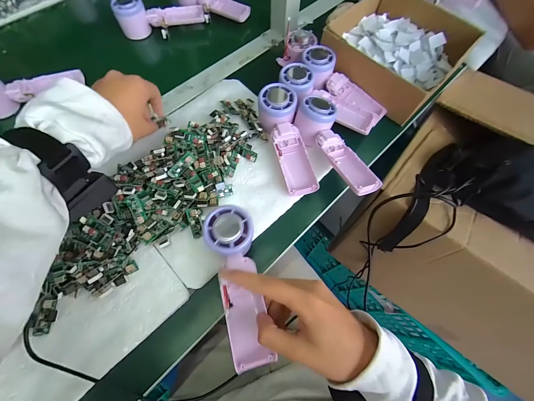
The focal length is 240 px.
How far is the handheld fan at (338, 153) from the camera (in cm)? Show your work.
Endpoints: (304, 96), (364, 195)
Real size: about 16.2 cm
Apparent size = sqrt((364 - 304)^2 + (195 - 96)^2) = 116 px
Depth = focal length * real size / apparent size = 240 * 16.2 / 116 = 33.5 cm
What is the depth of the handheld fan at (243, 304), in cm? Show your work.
Endpoints: (221, 206), (259, 366)
Real size: about 18.0 cm
Apparent size = sqrt((259 - 221)^2 + (366 - 206)^2) = 164 px
Depth = focal length * real size / apparent size = 240 * 18.0 / 164 = 26.3 cm
